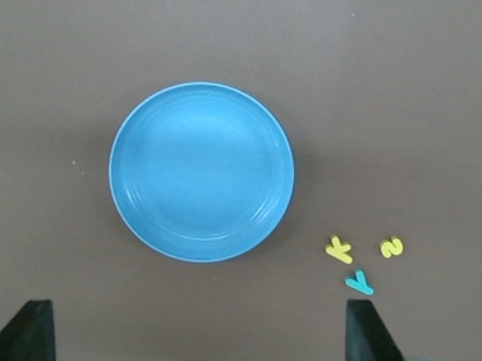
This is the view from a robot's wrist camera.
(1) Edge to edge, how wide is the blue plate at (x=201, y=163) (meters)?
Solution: 0.197 meters
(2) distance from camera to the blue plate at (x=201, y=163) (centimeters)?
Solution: 55.0 centimeters
